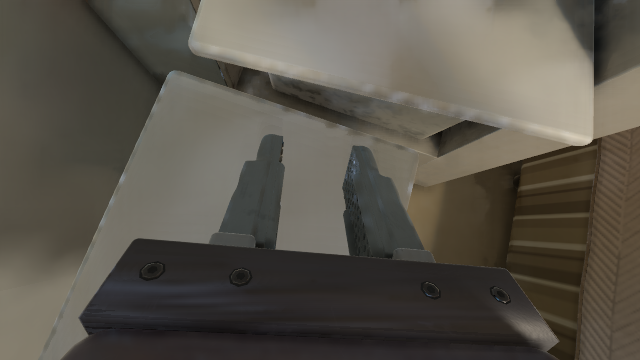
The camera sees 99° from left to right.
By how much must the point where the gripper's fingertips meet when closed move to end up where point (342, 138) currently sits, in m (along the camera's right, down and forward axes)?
(0.033, -0.046, 0.217)

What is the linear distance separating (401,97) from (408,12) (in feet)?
0.320

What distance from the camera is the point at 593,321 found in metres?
0.560

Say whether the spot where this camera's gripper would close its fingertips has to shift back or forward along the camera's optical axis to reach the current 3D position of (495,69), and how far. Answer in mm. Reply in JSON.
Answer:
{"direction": "forward", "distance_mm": 145}

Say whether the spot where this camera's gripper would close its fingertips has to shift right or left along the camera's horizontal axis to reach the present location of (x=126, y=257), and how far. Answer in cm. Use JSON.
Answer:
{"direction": "left", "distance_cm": 3.8}

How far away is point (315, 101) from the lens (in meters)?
0.623

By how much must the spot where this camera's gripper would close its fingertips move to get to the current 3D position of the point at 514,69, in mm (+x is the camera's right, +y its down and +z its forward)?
(215, -111, 148)

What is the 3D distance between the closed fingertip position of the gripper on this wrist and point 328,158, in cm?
21.2

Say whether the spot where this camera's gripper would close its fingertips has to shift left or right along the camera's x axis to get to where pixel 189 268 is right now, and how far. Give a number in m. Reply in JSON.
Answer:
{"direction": "left", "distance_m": 0.025}

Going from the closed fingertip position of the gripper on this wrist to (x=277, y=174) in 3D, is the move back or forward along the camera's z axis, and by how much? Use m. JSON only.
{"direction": "back", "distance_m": 0.041}

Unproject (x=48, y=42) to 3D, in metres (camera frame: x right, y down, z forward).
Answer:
(-0.415, -0.210, 0.423)

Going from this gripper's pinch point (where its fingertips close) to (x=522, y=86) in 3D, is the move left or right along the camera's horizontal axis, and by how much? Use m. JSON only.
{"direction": "right", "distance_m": 0.222}

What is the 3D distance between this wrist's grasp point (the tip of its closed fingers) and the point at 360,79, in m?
0.161

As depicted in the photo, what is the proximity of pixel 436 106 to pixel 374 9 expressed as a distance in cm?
12.3

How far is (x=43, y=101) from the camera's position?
444 mm

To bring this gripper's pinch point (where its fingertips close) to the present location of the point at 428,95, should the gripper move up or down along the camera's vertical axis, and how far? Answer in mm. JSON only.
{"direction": "up", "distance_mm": 77}

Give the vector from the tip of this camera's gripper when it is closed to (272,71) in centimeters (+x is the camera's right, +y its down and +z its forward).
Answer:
(-4.5, -10.0, 12.6)

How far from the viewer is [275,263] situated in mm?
63

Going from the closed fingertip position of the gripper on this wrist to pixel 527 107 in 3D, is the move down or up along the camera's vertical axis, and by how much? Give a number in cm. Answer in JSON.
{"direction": "up", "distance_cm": 6.8}

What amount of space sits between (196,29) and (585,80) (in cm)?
42.1
